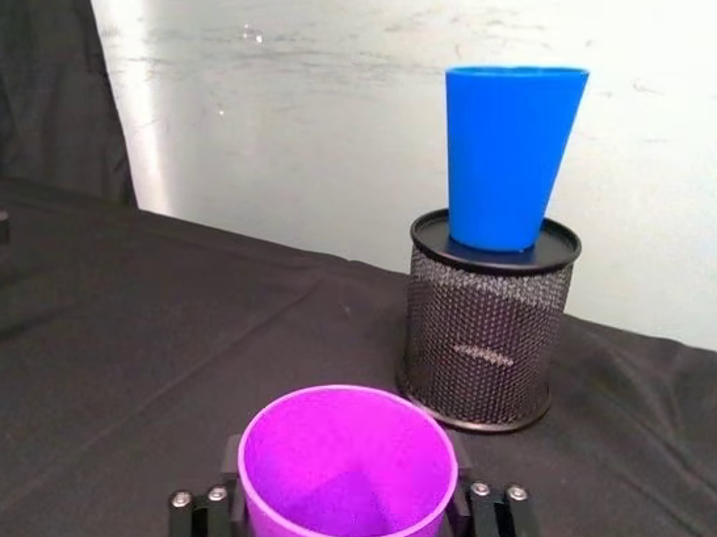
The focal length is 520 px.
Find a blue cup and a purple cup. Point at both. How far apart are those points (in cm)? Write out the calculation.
Blue cup: at (514, 158), depth ≈ 22.8 cm
Purple cup: at (347, 472), depth ≈ 16.4 cm
Difference in the image plane ≈ 14.0 cm
Depth difference = 22.8 - 16.4 = 6.4 cm
Distance = sqrt(difference in the image plane^2 + depth difference^2) = sqrt(14.0^2 + 6.4^2) = 15.4 cm
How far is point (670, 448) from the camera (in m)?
0.263
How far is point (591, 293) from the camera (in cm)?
66.1
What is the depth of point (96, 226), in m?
0.567
